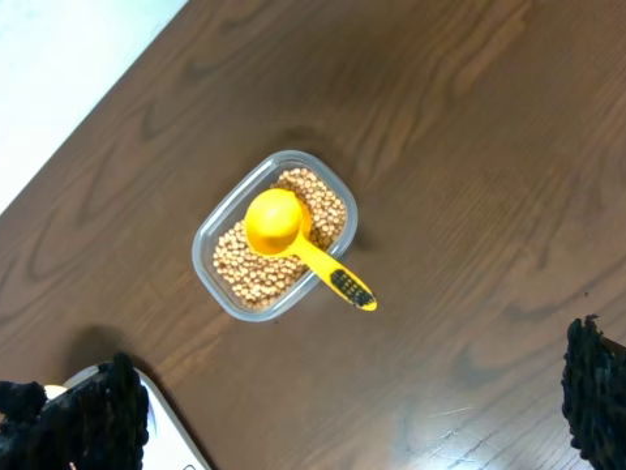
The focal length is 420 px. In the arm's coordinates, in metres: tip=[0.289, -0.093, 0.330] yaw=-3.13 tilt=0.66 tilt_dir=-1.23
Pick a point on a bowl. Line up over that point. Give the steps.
Bowl: at (286, 161)
Going straight down, the gripper lands at: (423, 332)
Error right in the image ≈ -0.120 m
Error up in the image ≈ 0.160 m
Image right, in the arm's axes = (cos(yaw), sin(yaw)) = (cos(-3.13), sin(-3.13)) = (-1.000, -0.012)
Image up, in the arm's axes = (-sin(yaw), cos(yaw)) = (0.012, -1.000)
Move = error right × image right + error up × image up = -0.120 × (-1.000, -0.012) + 0.160 × (0.012, -1.000) = (0.122, -0.159) m
Goal = tip + move = (0.289, -0.093) + (0.122, -0.159) = (0.411, -0.252) m
Length of the move = √(0.122² + (-0.159)²) = 0.200 m
Already lined up (within 0.02 m)? 0.200 ≥ 0.02, so no
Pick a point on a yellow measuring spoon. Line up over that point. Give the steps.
Yellow measuring spoon: at (278, 219)
Going straight down, the gripper lands at: (423, 332)
Error right in the image ≈ -0.133 m
Error up in the image ≈ 0.107 m
Image right, in the arm's axes = (cos(yaw), sin(yaw)) = (cos(-3.13), sin(-3.13)) = (-1.000, -0.012)
Image up, in the arm's axes = (-sin(yaw), cos(yaw)) = (0.012, -1.000)
Move = error right × image right + error up × image up = -0.133 × (-1.000, -0.012) + 0.107 × (0.012, -1.000) = (0.134, -0.105) m
Goal = tip + move = (0.289, -0.093) + (0.134, -0.105) = (0.423, -0.198) m
Length of the move = √(0.134² + (-0.105)²) = 0.170 m
Already lined up (within 0.02 m)? 0.170 ≥ 0.02, so no
